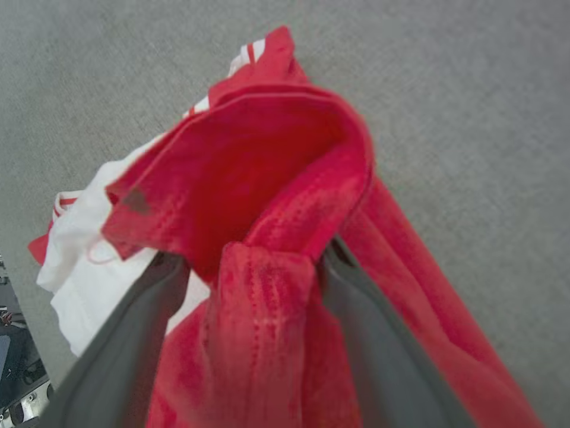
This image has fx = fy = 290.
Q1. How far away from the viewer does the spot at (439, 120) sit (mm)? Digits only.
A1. 144

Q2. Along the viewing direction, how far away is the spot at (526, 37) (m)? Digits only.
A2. 0.152

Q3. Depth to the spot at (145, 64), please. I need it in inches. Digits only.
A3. 6.7

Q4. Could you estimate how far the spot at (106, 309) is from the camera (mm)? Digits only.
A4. 131

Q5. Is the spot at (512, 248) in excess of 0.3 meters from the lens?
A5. no

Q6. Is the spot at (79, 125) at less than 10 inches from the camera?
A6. yes

